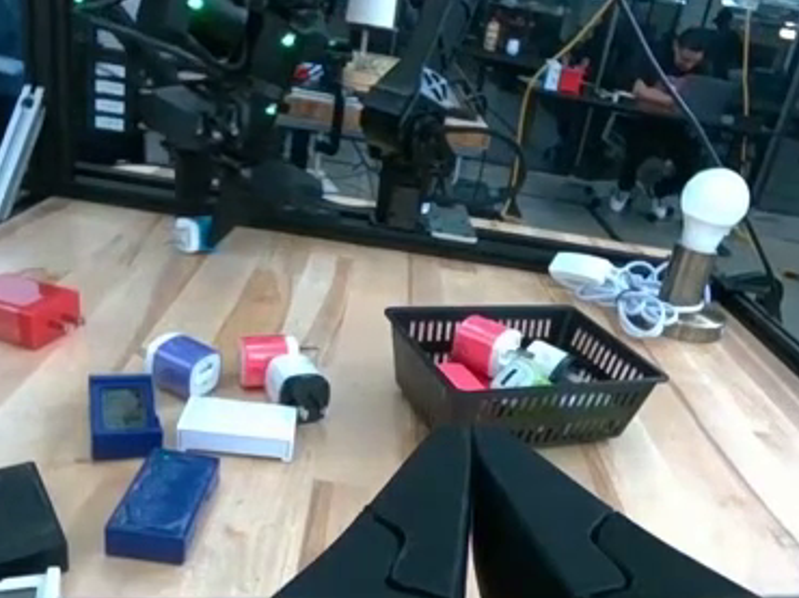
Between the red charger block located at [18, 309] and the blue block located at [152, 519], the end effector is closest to the blue block.
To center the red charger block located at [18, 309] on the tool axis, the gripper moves 0.261 m to the left and 0.076 m down.
